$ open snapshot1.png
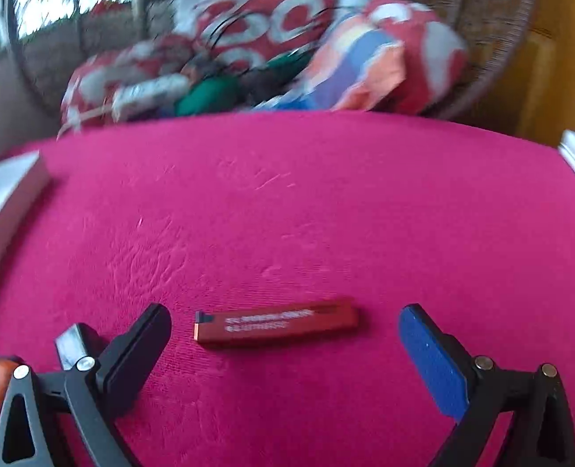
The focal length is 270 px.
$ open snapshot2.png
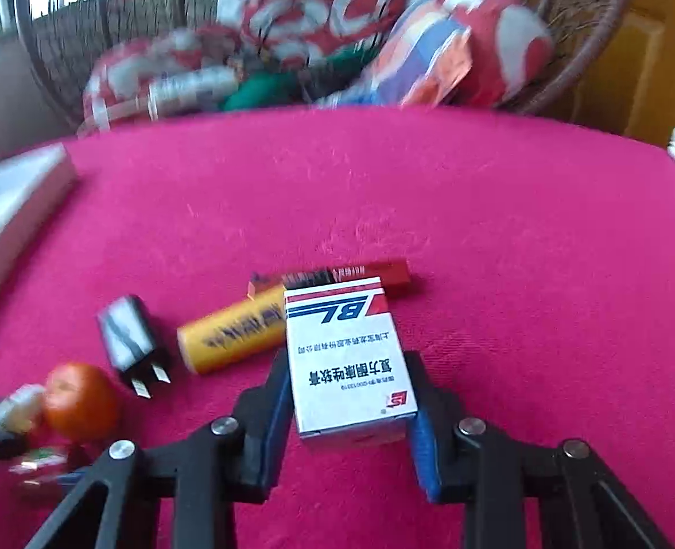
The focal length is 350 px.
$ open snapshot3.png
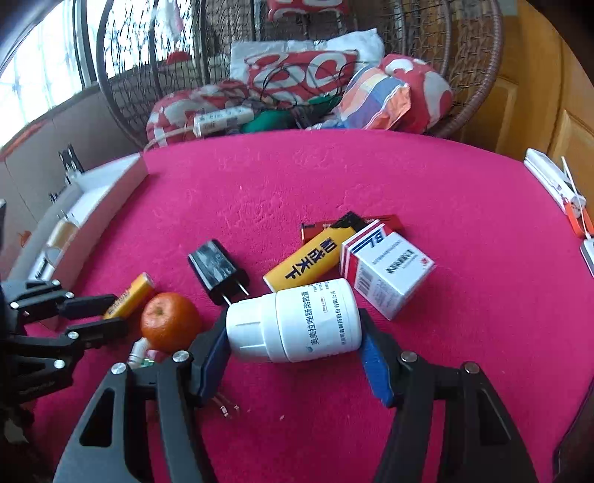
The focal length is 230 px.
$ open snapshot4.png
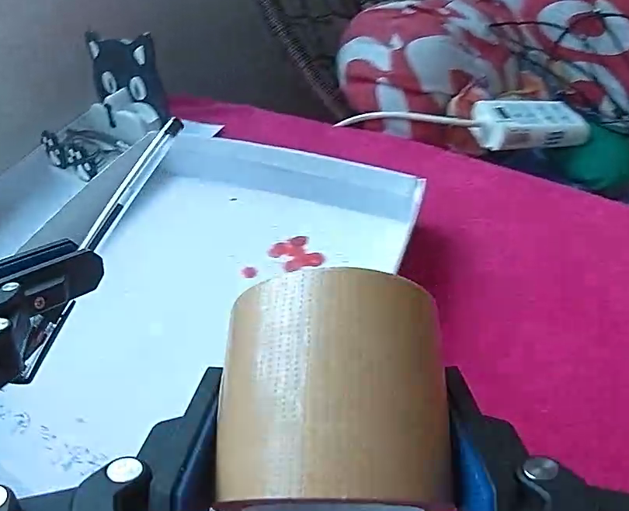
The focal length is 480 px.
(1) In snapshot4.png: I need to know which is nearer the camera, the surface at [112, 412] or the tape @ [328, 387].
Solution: The tape @ [328, 387].
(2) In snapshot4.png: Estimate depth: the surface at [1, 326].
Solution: Roughly 0.129 metres.
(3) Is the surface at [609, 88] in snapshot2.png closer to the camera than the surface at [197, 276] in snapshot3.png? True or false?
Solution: False.
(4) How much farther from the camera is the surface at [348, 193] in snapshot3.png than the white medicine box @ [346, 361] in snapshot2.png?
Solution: 0.130 metres.
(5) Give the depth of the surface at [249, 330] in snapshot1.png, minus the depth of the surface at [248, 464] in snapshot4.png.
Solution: 0.042 metres.
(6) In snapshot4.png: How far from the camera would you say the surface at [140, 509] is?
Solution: Roughly 0.068 metres.
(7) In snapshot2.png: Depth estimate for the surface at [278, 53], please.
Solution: Roughly 0.641 metres.
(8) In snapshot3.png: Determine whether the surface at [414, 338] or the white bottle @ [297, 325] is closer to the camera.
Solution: The white bottle @ [297, 325].
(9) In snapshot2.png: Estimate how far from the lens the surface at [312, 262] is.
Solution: Roughly 0.205 metres.
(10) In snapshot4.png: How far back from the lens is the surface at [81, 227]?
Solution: Roughly 0.364 metres.
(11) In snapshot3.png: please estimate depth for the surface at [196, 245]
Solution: Roughly 0.204 metres.
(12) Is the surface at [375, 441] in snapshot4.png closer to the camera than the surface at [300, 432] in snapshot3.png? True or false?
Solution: True.
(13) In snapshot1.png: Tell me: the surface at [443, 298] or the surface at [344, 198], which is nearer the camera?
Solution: The surface at [443, 298].
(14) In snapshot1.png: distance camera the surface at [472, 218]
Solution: Roughly 0.173 metres.
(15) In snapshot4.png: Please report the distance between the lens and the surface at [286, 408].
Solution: Roughly 0.083 metres.
